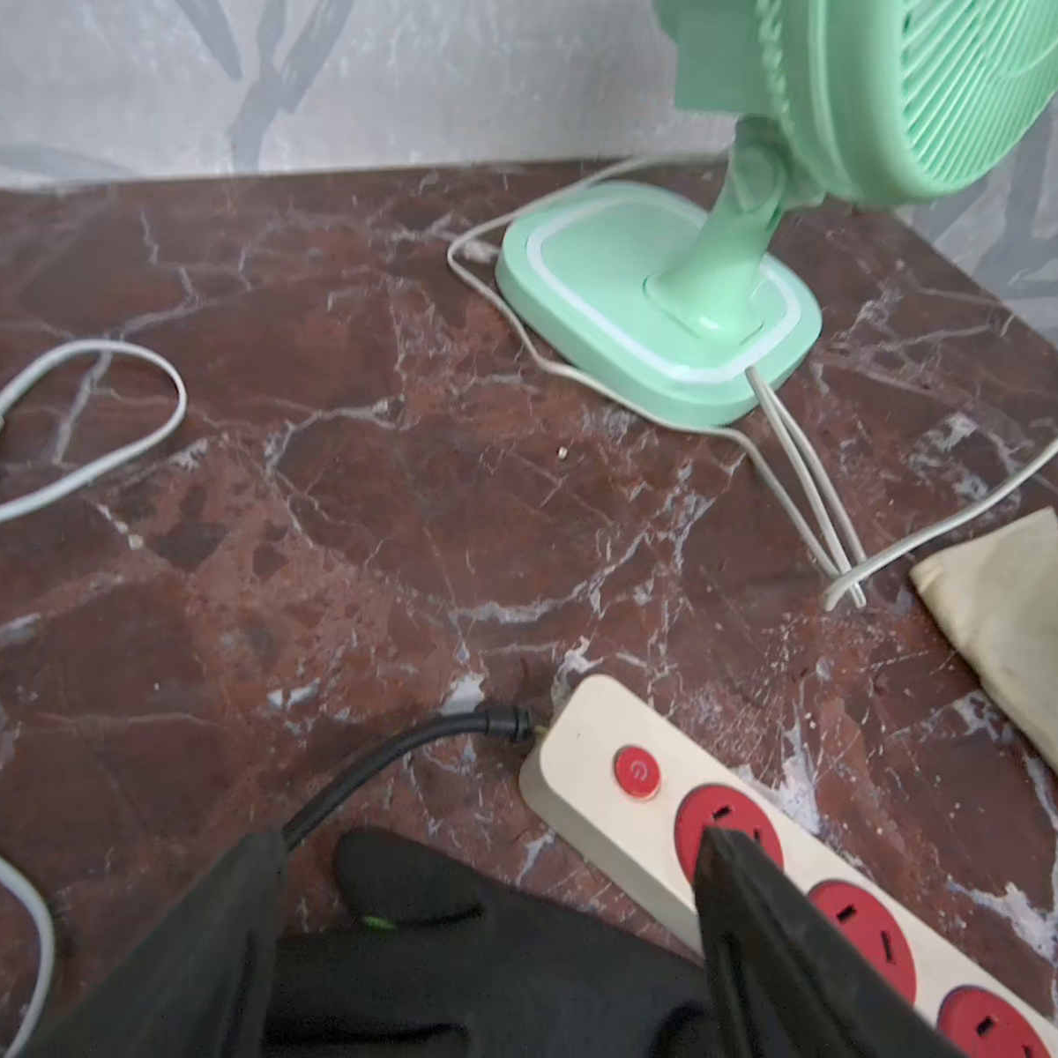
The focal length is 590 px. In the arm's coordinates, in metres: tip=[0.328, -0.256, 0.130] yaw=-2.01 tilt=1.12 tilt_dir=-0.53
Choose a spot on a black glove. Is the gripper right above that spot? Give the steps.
Black glove: at (471, 967)
Going straight down, the gripper lands at: (423, 928)
Offset right in the image ≈ 0.015 m
Offset up in the image ≈ -0.010 m
Image right, in the arm's axes = (cos(yaw), sin(yaw)) = (cos(-2.01), sin(-2.01)) = (-0.425, -0.905)
Image up, in the arm's axes = (-sin(yaw), cos(yaw)) = (0.905, -0.425)
Move = offset right * image right + offset up * image up = 0.015 * (-0.425, -0.905) + (-0.010) * (0.905, -0.425) = (-0.015, -0.009) m
Goal = tip + move = (0.328, -0.256) + (-0.015, -0.009) = (0.313, -0.265) m
Length of the move = sqrt((-0.015)^2 + (-0.009)^2) = 0.017 m
Lined up (within 0.02 m)? 0.017 < 0.02, so yes
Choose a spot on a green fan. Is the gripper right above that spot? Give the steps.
Green fan: at (889, 97)
Going straight down, the gripper lands at: (423, 928)
Offset right in the image ≈ 0.129 m
Offset up in the image ≈ 0.210 m
Image right, in the arm's axes = (cos(yaw), sin(yaw)) = (cos(-2.01), sin(-2.01)) = (-0.425, -0.905)
Image up, in the arm's axes = (-sin(yaw), cos(yaw)) = (0.905, -0.425)
Move = offset right * image right + offset up * image up = 0.129 * (-0.425, -0.905) + 0.210 * (0.905, -0.425) = (0.135, -0.206) m
Goal = tip + move = (0.328, -0.256) + (0.135, -0.206) = (0.463, -0.462) m
Length of the move = sqrt(0.135^2 + (-0.206)^2) = 0.246 m
Lined up (within 0.02 m)? 0.246 >= 0.02, so no
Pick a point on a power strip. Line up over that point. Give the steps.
Power strip: at (624, 784)
Going straight down, the gripper lands at: (423, 928)
Offset right in the image ≈ 0.064 m
Offset up in the image ≈ 0.038 m
Image right, in the arm's axes = (cos(yaw), sin(yaw)) = (cos(-2.01), sin(-2.01)) = (-0.425, -0.905)
Image up, in the arm's axes = (-sin(yaw), cos(yaw)) = (0.905, -0.425)
Move = offset right * image right + offset up * image up = 0.064 * (-0.425, -0.905) + 0.038 * (0.905, -0.425) = (0.007, -0.074) m
Goal = tip + move = (0.328, -0.256) + (0.007, -0.074) = (0.335, -0.330) m
Length of the move = sqrt(0.007^2 + (-0.074)^2) = 0.074 m
Already lined up (within 0.02 m)? 0.074 >= 0.02, so no
